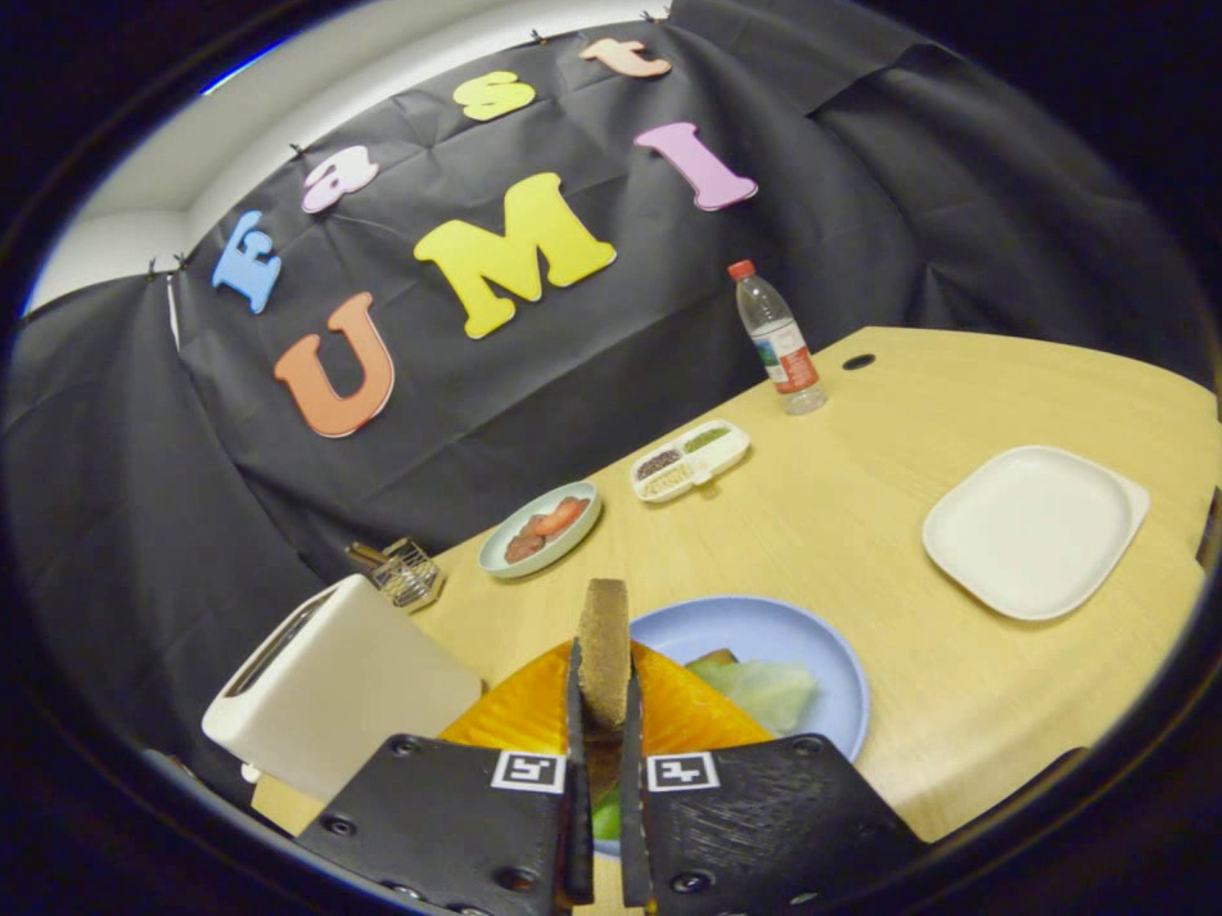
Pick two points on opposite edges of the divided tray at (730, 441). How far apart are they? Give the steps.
Real size ≈ 17.9 cm
Edge pixels: (634, 490), (745, 433)
Size in pixels = √((745 - 634)² + (490 - 433)²) = 125 px
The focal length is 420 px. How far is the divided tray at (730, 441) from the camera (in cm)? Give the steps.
Distance from the camera = focal length × real size / size in pixels = 420 × 17.9 / 125 = 60.1 cm
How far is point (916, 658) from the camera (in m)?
0.153
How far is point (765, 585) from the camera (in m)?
0.292
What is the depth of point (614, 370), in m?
0.816
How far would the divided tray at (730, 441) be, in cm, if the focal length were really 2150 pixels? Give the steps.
Distance from the camera = focal length × real size / size in pixels = 2150 × 17.9 / 125 = 307.9 cm
